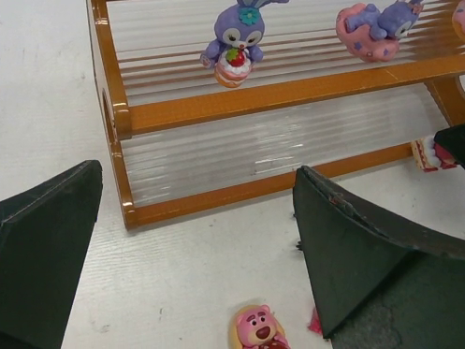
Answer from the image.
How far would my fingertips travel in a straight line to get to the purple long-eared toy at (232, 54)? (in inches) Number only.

5.5

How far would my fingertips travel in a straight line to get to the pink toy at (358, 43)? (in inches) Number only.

9.1

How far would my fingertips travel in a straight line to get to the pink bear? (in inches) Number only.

9.8

